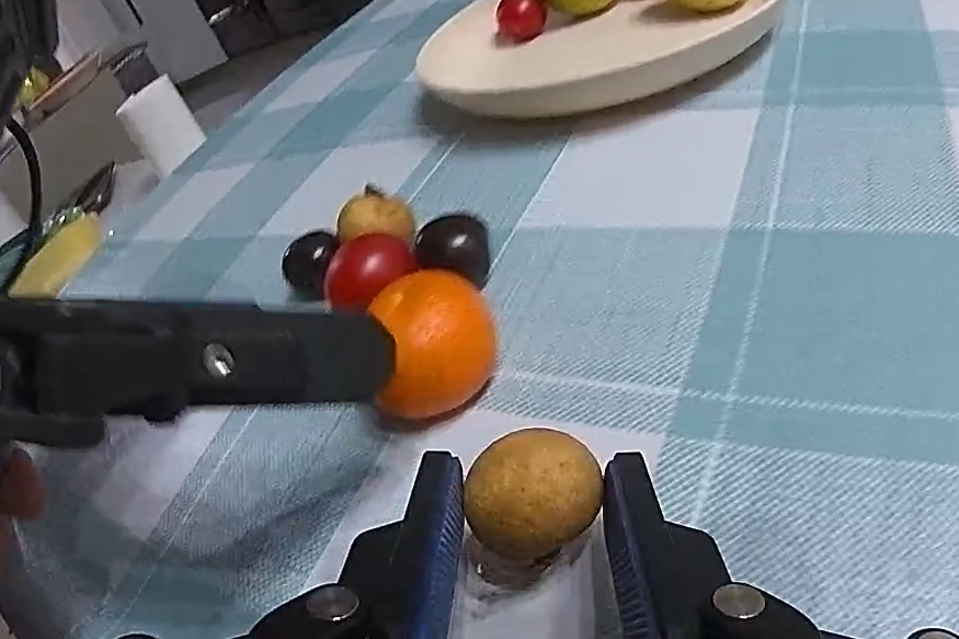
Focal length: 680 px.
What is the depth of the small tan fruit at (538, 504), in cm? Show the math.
Real size ≈ 2.3 cm
Edge pixels: (495, 440), (566, 544)
Apparent size = √((566 − 495)² + (544 − 440)²) = 126 px
Depth = focal length × real size / apparent size = 680 × 2.3 / 126 = 12.4 cm
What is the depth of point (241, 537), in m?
0.18
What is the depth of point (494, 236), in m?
0.24
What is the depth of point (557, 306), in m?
0.20
